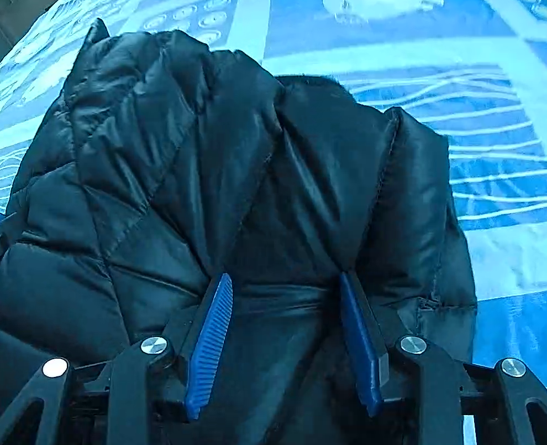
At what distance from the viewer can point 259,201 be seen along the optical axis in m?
0.12

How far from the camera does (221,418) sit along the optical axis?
10.0 cm

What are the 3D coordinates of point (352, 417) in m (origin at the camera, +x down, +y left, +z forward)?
(0.065, -0.025, 0.097)

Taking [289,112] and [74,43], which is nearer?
[289,112]

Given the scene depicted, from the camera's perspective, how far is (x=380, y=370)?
6.9 centimetres

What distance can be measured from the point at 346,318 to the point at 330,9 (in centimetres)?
32.7

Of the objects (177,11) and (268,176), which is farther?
(177,11)

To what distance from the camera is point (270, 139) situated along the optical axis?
122 mm

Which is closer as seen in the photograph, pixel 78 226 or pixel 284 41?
pixel 78 226

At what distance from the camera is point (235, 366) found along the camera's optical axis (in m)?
0.11

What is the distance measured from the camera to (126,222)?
4.69 inches

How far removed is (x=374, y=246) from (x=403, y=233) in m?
0.01

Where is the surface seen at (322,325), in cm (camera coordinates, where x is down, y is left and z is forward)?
(3.6, -1.7, 11.4)

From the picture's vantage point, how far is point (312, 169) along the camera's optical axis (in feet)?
0.39

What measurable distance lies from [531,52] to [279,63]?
23.3 cm

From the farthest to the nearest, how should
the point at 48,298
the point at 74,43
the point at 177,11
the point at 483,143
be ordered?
the point at 74,43 → the point at 177,11 → the point at 483,143 → the point at 48,298

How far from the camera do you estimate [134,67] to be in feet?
0.46

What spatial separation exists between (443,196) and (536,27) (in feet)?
0.93

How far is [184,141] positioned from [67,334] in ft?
0.29

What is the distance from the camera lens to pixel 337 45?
0.27m

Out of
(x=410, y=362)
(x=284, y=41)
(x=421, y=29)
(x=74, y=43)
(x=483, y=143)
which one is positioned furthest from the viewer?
(x=74, y=43)

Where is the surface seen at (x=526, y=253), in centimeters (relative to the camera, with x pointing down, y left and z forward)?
(2.0, -13.7, 14.8)

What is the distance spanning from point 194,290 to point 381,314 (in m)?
0.06
